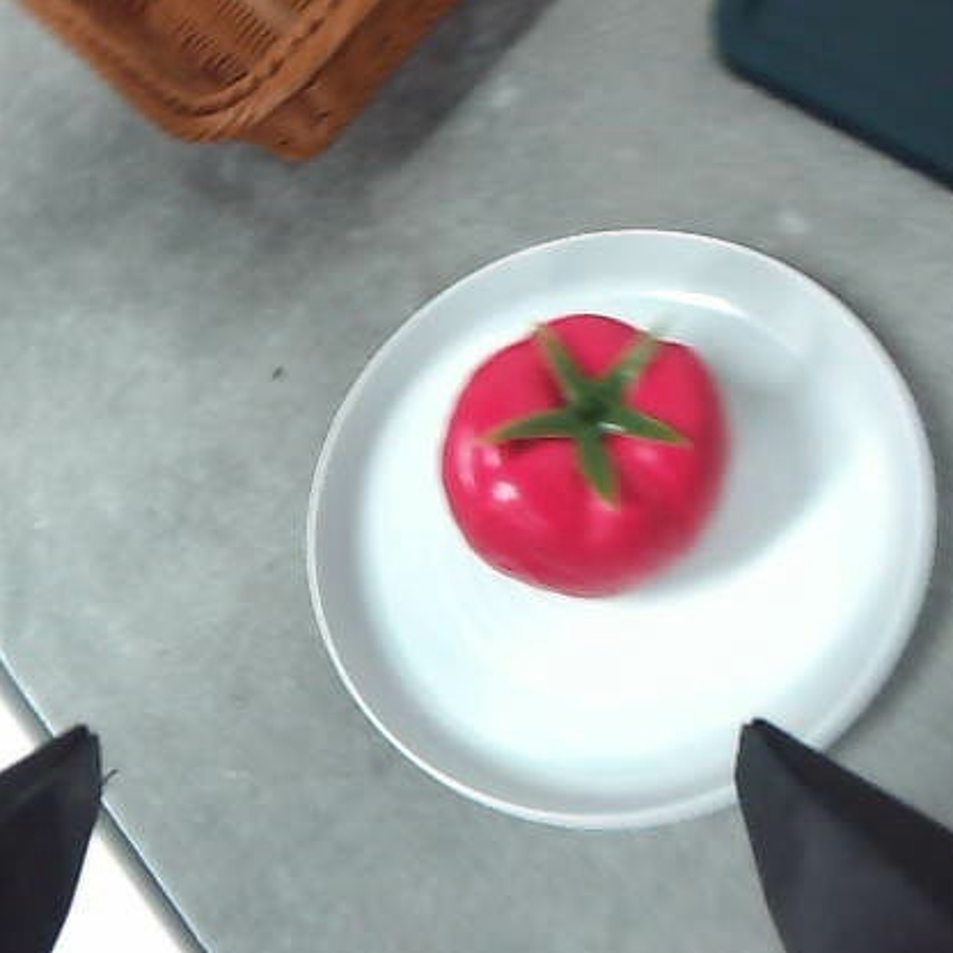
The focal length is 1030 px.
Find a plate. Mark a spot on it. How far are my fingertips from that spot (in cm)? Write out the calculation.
Where the fingertips would meet: at (427, 755), depth ≈ 12.3 cm
Plate: at (631, 720), depth ≈ 29.9 cm
Ahead = object depth − fingertip depth = 29.9 − 12.3 = 17.6 cm
Right of the fingertips ≈ 6.0 cm
Down from the fingertips ≈ 3.2 cm
Straight-line distance = √(ahead² + right² + down²) = √(17.6² + 6.0² + 3.2²) = 18.9 cm
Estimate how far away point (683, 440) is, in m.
0.266
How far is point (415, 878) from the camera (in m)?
0.311
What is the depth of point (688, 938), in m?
0.279
